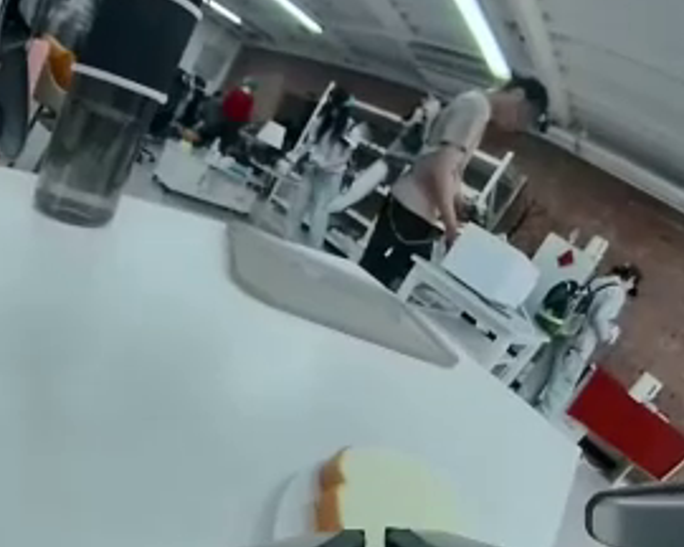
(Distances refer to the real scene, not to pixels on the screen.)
The spot at column 292, row 317 and the spot at column 581, row 130 sit about 4.8 m from each other.
The spot at column 383, row 13 lies at roughly 4.1 m from the camera.
In the comparison between the spot at column 292, row 317 and the spot at column 36, row 343, the closer to the camera is the spot at column 36, row 343.
The z-distance from the camera to the spot at column 627, row 102 is 2.9 m.
The spot at column 383, row 13 lies at a distance from the spot at column 464, row 31 of about 1.0 m.
When the spot at column 464, row 31 and the spot at column 87, row 158 are compared by camera distance, the farther is the spot at column 464, row 31.
From the lens, the spot at column 581, row 130 is about 3.9 m away.
